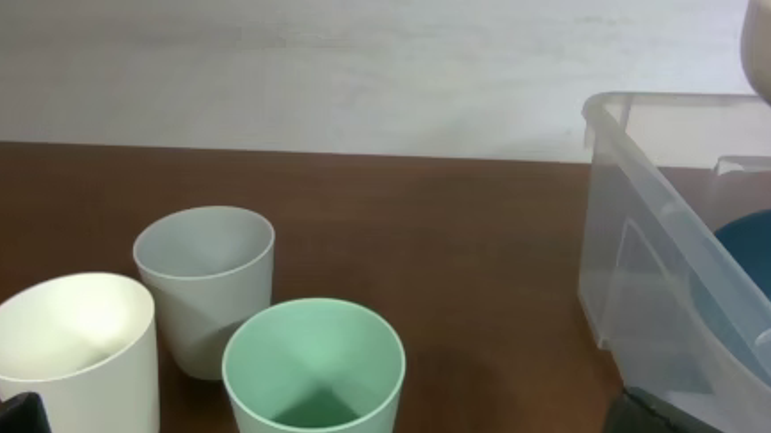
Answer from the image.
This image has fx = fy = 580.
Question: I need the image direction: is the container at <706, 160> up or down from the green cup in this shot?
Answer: up

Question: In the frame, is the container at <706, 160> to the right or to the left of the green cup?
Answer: right

